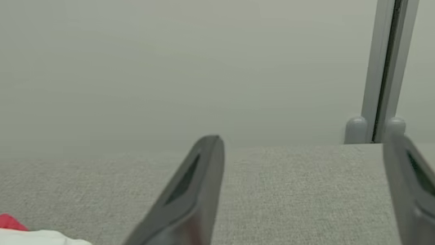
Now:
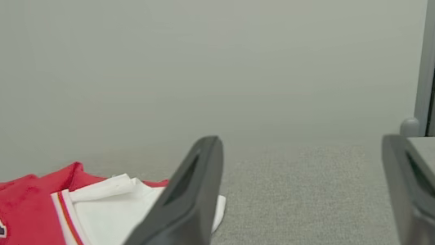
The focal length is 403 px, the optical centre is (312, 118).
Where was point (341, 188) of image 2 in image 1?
[268, 222]
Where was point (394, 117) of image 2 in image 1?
[338, 117]
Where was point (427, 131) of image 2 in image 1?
[374, 132]
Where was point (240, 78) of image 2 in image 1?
[157, 67]
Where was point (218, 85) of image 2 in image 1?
[129, 75]
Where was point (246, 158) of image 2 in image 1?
[141, 175]
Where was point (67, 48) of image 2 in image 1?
out of view
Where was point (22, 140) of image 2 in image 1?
out of view
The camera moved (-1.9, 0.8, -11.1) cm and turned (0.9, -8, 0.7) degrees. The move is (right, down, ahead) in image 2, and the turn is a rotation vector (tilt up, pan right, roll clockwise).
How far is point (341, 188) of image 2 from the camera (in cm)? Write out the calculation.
Match in image 1: (268, 222)
Lens distortion: small
With the camera's turn undone = (268, 222) rotated by (-0.9, 8, -0.7) degrees = (326, 228)
Parallax in y = 228 − 188 = 40 px
Pixels from centre = 228 − 118 = 110 px
Depth = (focal length × move down − pixels from centre × move ahead) / parallax = (403 × 0.8 − 110 × (-11.1)) / 40 = (322.4 − (-1221)) / 40 = 1543.4 / 40 = 38.6 cm
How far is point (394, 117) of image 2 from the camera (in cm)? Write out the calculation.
Match in image 1: (338, 117)
Lens distortion: small
With the camera's turn undone = (338, 117) rotated by (-0.9, 8, -0.7) degrees = (395, 123)
Parallax in y = 123 − 117 = 6 px, too small to triangulate
Estimated depth ≈ 83.6 cm
